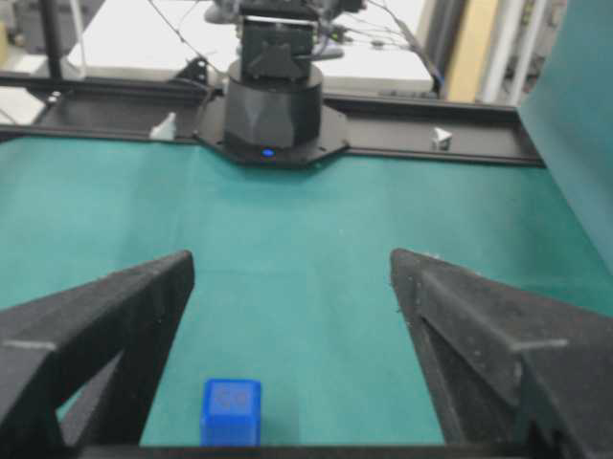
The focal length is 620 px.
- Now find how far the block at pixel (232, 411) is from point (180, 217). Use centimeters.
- 29.7 cm
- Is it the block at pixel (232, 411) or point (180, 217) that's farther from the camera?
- Point (180, 217)
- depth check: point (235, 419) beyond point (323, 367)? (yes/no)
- No
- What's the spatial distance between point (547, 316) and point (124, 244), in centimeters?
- 53.3 cm
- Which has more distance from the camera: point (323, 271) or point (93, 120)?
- Point (93, 120)
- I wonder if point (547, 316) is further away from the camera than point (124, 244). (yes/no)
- No
